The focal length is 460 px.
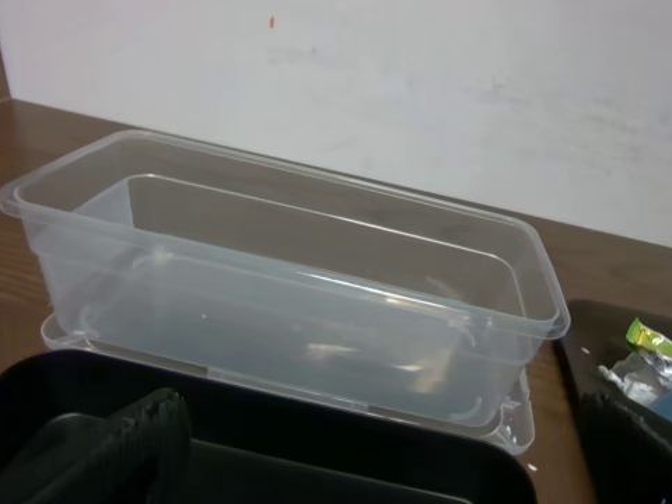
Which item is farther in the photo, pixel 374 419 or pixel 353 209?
pixel 353 209

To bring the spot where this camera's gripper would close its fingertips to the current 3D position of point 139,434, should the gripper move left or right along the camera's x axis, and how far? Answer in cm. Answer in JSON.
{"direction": "left", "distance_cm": 4.4}

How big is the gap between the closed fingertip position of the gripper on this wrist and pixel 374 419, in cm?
15.4

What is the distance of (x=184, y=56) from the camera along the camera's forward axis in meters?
0.58

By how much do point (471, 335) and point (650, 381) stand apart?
17.1 cm

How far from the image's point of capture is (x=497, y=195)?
0.59 metres

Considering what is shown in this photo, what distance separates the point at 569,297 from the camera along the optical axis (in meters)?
0.44

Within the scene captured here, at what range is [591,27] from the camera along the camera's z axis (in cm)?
47.5

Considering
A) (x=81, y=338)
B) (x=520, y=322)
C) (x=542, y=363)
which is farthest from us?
(x=542, y=363)

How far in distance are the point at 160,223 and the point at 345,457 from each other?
24.2 centimetres

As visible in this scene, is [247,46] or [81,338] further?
[247,46]

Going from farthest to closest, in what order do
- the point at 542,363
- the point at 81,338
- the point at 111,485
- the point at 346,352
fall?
the point at 542,363, the point at 81,338, the point at 346,352, the point at 111,485

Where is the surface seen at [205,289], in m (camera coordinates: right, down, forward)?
(-0.073, 0.021, 0.266)

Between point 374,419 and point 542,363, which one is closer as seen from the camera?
point 374,419

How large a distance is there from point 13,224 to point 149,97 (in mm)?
268

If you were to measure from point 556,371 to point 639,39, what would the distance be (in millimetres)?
392

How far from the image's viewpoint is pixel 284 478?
0.807 ft

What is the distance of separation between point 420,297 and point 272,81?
16.83 inches

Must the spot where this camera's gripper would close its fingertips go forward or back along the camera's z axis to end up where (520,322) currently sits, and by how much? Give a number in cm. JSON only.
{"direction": "forward", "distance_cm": 13.7}

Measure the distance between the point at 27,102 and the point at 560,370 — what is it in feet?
2.39

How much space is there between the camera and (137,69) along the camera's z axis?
598mm

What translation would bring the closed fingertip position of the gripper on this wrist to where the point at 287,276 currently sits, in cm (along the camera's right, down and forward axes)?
(-3.4, -2.1, 14.9)

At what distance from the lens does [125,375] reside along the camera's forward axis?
25.1 centimetres

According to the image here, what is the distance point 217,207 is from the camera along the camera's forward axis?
0.37 metres

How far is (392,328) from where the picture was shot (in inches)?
9.95

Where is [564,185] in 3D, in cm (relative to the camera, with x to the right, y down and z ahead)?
(30.0, -8.7, 56.6)

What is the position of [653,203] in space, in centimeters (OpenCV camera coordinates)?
(41.7, -6.4, 55.5)
